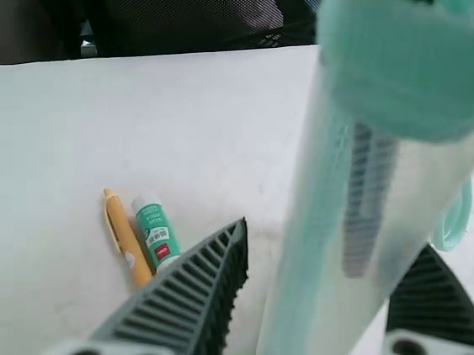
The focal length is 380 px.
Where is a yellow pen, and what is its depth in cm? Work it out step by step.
Position in the image: (125, 236)
Endpoints: (114, 241), (134, 233)
Span in pixels = sqrt((134 - 114)**2 + (241 - 233)**2) = 22 px
Physical span ~ 1.6 cm
Depth = focal length * physical span / span in pixels = 380 * 1.6 / 22 = 27.6 cm
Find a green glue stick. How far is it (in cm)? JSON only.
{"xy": [157, 235], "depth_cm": 26.0}
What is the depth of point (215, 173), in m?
0.32
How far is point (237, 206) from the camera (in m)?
0.30
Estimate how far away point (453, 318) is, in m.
0.08
